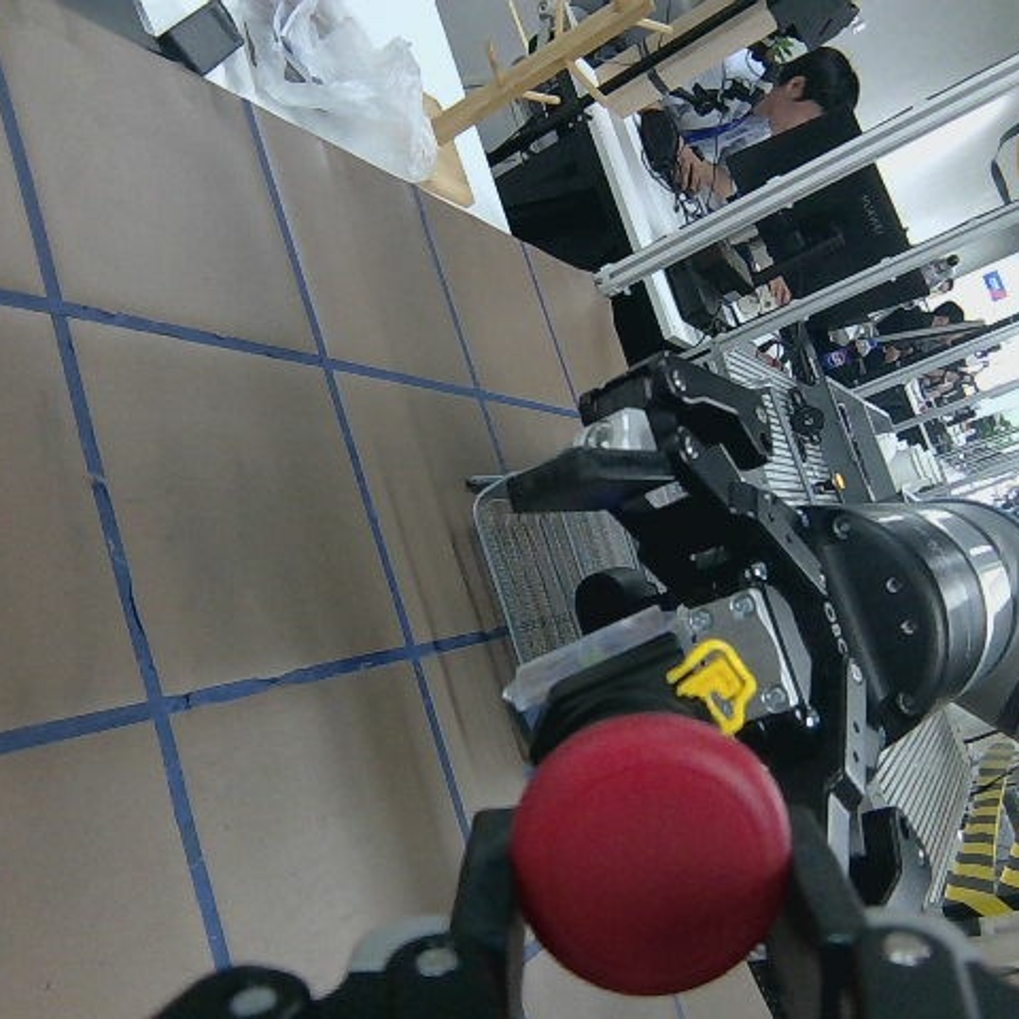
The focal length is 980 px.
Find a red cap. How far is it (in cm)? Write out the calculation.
Position in the image: (652, 837)
Edges: (512, 854), (790, 854)
Apparent span = 790 - 512 = 278 px
Actual span ≈ 3.6 cm
Depth = focal length × actual span / apparent span = 980 × 3.6 / 278 = 12.7 cm
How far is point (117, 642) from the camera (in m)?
0.524
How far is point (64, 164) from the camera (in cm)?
60.8
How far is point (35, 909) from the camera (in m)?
0.439
